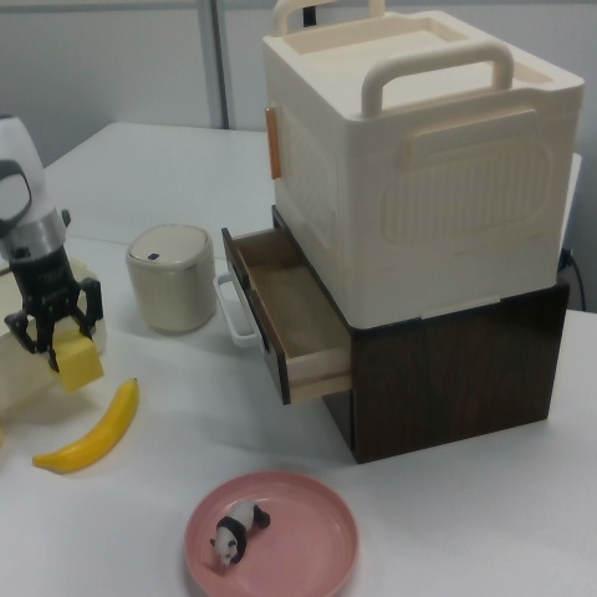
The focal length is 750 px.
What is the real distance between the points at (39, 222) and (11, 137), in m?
0.109
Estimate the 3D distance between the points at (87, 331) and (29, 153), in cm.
27.1
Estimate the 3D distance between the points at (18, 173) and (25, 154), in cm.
4.4
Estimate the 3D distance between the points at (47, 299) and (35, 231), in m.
0.109
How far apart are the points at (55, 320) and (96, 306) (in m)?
0.064
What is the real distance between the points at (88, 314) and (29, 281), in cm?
12.3
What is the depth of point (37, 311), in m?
1.013
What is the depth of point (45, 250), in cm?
96.4
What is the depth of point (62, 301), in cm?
102.8
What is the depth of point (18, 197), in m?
0.885
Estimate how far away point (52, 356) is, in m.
1.043
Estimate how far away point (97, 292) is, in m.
1.061
